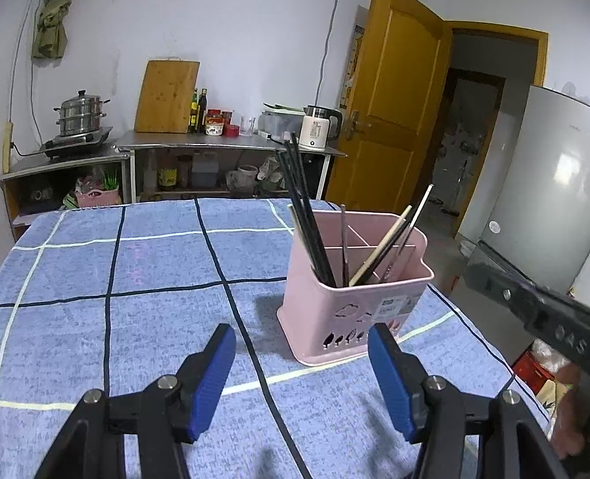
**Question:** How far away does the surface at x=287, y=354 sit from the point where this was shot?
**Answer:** 28 centimetres

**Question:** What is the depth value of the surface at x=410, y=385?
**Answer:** 7 centimetres

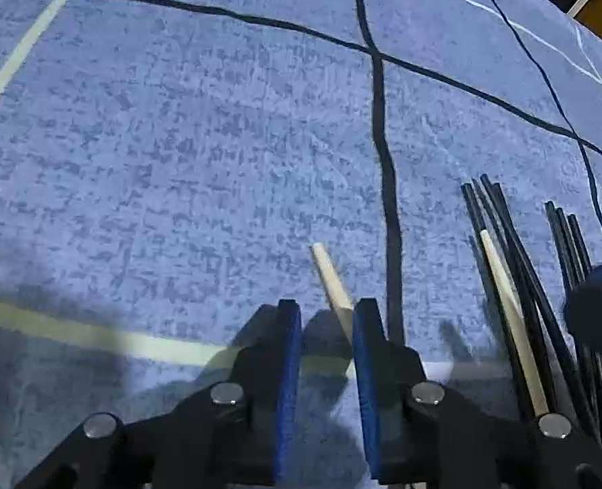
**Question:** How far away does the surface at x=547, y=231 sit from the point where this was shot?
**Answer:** 19 centimetres

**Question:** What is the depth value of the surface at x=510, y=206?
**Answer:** 19 centimetres

